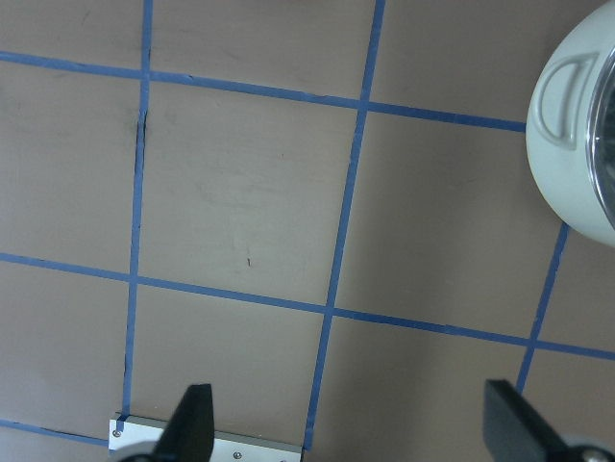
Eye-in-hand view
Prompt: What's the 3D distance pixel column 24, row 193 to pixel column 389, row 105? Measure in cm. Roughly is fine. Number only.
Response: 43

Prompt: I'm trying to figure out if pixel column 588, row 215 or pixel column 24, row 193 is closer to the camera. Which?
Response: pixel column 588, row 215

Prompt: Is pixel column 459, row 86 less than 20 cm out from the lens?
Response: no

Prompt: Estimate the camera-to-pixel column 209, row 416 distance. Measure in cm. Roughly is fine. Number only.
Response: 14

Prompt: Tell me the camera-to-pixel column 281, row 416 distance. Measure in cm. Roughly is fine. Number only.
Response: 56

